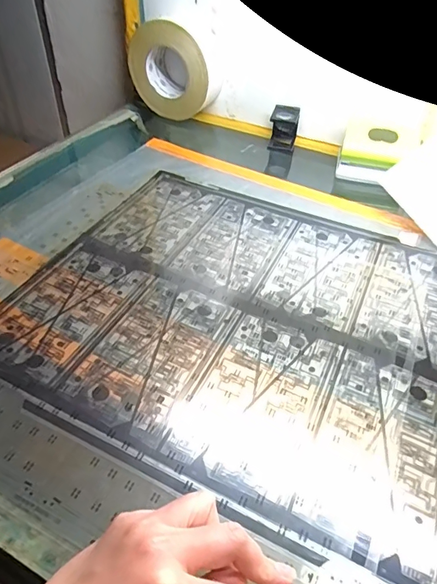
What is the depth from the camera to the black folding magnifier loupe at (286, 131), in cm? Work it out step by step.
Opposite edges: (286, 105), (279, 151)
Real size across the view ≈ 6.9 cm
Size in pixels = sqrt((286 - 279)^2 + (151 - 105)^2) = 47 px
Focal length ≈ 430 px
Depth = focal length * real size / size in pixels = 430 * 6.9 / 47 = 63.1 cm
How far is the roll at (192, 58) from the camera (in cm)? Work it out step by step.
Opposite edges: (172, 19), (172, 120)
Real size across the view ≈ 15.9 cm
Size in pixels = 120 - 19 = 101 px
Depth = focal length * real size / size in pixels = 430 * 15.9 / 101 = 67.7 cm
